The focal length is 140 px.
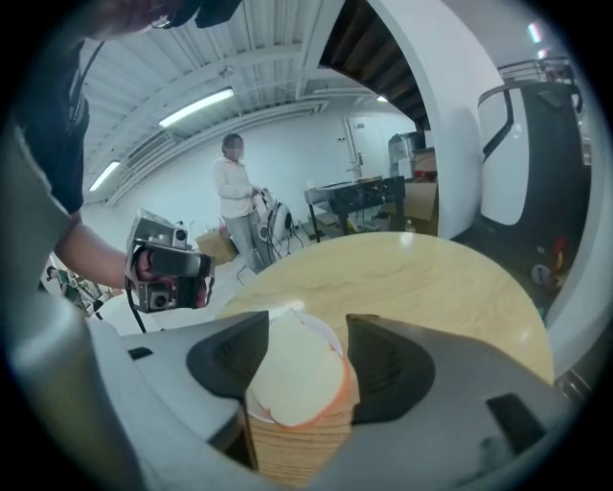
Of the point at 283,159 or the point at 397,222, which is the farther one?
the point at 283,159

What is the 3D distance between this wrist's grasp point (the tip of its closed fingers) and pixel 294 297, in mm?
187

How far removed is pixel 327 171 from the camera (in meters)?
3.15

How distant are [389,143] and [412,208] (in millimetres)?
1523

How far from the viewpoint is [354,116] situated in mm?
2736

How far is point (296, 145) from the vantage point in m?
2.82

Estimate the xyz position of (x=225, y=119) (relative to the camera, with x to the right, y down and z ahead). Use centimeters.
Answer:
(-172.8, -268.8, 230.0)

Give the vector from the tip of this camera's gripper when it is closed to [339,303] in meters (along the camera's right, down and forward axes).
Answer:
(0.066, 0.051, 0.132)

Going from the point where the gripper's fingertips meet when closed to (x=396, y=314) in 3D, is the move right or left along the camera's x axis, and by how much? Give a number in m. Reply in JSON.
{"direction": "right", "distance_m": 0.140}

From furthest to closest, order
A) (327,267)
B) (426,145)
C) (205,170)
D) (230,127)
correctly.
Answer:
(205,170) → (230,127) → (426,145) → (327,267)

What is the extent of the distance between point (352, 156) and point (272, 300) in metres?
3.80

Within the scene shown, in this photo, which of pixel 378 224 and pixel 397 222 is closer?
pixel 397 222

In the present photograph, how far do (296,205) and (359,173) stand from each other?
1.80 metres

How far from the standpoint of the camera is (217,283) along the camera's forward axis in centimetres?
206.9

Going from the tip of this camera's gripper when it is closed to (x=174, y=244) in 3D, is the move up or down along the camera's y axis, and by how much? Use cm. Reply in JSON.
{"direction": "up", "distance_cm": 5.3}

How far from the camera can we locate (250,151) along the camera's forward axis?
2681 millimetres

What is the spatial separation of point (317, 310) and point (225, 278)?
2372mm

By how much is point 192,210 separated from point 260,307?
3701 mm

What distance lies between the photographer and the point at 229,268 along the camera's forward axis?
246.1 cm

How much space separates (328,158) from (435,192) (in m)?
2.86

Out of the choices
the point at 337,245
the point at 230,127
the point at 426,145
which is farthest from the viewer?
the point at 230,127

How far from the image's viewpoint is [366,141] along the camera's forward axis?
300.6 centimetres

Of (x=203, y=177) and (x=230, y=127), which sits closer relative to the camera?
(x=230, y=127)

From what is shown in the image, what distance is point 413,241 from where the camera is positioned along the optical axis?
329 millimetres

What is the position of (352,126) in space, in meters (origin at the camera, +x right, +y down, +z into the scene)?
(1.134, -2.843, 2.827)

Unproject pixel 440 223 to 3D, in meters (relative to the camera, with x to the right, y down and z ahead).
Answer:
(0.939, -0.142, 0.794)

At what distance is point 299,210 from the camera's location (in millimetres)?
3353
